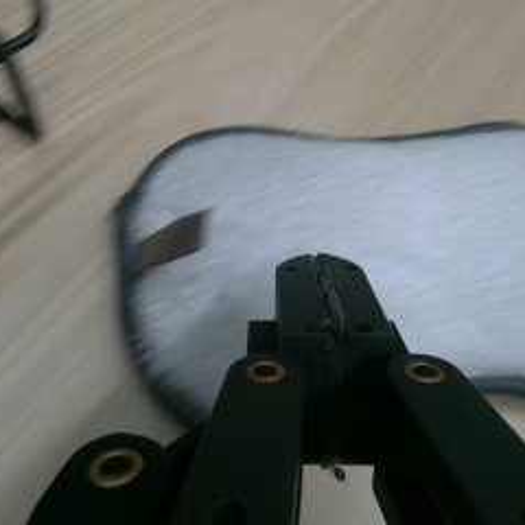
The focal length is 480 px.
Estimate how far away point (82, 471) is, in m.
0.054
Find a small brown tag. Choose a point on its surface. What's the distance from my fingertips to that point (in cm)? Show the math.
Where the fingertips would meet: at (314, 294), depth ~ 11.4 cm
Small brown tag: at (171, 239), depth ~ 14.6 cm
Ahead = object depth - fingertip depth = 14.6 - 11.4 = 3.2 cm
Right of the fingertips ~ -4.1 cm
Down from the fingertips ~ -1.5 cm
Total distance = sqrt(ahead**2 + right**2 + down**2) = sqrt(3.2**2 + (-4.1)**2 + (-1.5)**2) = 5.4 cm
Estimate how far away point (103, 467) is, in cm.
5.6
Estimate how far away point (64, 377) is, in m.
0.125
